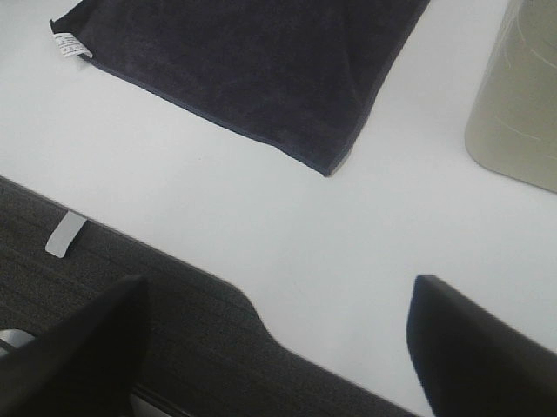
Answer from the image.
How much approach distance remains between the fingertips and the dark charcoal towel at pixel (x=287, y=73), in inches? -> about 13.3in
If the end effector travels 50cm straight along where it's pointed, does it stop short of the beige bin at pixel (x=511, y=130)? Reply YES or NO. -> NO
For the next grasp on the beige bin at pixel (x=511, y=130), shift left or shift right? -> right
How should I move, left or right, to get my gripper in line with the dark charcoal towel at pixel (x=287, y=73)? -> right
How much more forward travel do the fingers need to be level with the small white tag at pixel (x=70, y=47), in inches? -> about 14.4in
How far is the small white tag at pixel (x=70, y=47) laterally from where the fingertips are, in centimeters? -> left by 20.0cm
